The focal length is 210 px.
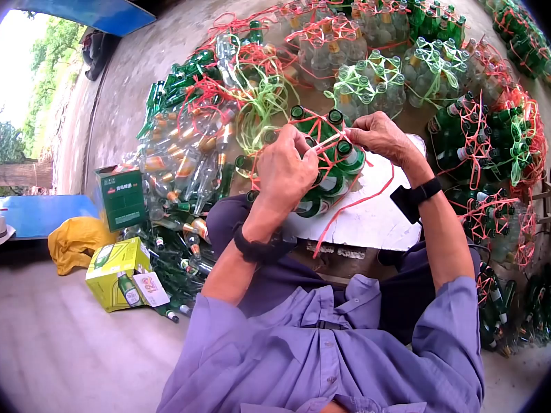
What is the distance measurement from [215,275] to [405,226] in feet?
1.652

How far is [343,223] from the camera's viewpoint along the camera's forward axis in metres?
0.578

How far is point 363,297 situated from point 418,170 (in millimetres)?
291

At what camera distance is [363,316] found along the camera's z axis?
385mm

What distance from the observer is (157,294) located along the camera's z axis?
29.19 inches

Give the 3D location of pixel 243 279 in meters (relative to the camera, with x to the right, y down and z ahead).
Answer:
(-0.051, 0.115, 0.321)

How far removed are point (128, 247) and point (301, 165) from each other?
94.1 cm

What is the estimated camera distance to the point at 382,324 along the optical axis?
35.8cm

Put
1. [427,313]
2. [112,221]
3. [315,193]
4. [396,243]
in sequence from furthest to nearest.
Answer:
1. [112,221]
2. [396,243]
3. [315,193]
4. [427,313]

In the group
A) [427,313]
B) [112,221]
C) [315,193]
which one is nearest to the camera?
[427,313]

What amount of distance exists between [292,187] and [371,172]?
37.1 centimetres

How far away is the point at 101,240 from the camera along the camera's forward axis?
1.054 meters

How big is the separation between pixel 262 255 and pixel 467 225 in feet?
1.870

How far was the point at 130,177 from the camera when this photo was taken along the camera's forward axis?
31.73 inches

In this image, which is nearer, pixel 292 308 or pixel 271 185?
pixel 271 185

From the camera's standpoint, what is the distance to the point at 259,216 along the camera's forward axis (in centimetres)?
29.5

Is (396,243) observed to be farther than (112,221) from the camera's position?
No

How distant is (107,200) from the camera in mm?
724

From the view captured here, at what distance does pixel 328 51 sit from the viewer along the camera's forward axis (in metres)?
0.578

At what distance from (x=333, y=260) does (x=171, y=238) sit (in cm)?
79.8

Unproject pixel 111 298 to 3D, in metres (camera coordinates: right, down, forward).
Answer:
(-0.716, 0.407, 0.661)

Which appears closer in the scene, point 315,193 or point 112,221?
point 315,193

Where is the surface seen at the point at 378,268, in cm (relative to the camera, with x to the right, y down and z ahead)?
(39.2, 23.3, 71.3)
